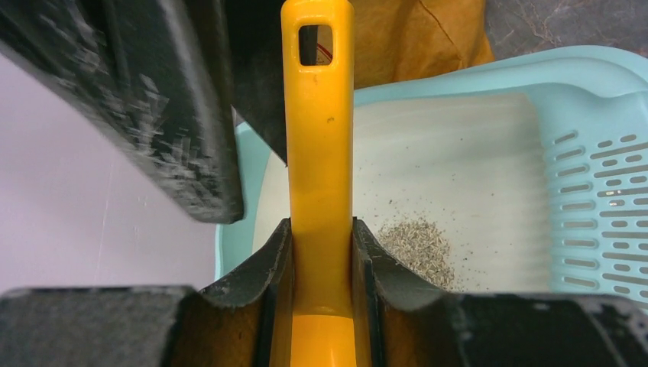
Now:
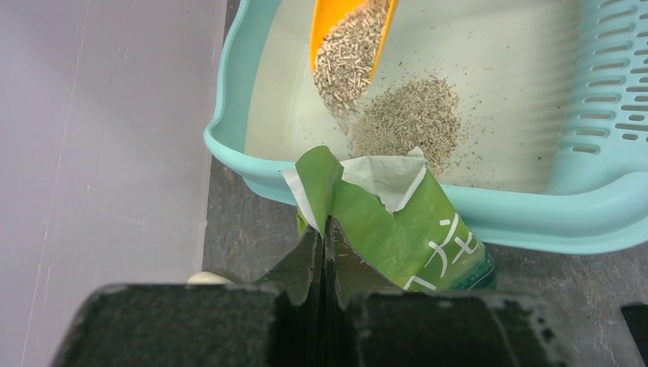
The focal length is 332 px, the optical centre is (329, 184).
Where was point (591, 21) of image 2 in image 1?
[555, 221]
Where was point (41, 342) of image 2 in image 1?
out of view
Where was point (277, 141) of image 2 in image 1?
hidden
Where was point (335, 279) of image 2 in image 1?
on the gripper
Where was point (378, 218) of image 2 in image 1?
out of view
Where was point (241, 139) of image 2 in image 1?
hidden
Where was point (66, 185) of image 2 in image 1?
hidden
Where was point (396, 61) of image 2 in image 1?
[386, 199]
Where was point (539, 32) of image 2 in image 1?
[522, 181]
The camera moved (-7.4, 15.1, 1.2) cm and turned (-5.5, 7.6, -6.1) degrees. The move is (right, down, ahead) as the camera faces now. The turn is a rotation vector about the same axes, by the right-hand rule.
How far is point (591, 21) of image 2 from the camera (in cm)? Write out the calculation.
Match in image 1: (555, 221)
Lens distortion: small
Corrected for the turn = (555, 221) rotated by (5.5, -7.6, 6.1) degrees = (491, 207)
Disparity in y = 207 - 21 = 186 px
Pixels from centre = 207 - 184 = 23 px
Depth = (focal length × move down - pixels from centre × move ahead) / disparity = (332 × 15.1 - 23 × 1.2) / 186 = (5013.2 - 27.6) / 186 = 4985.6 / 186 = 26.8 cm
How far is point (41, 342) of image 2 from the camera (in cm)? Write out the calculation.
Match in image 1: out of view, so can't triangulate
Depth by eye ≈ 42.2 cm
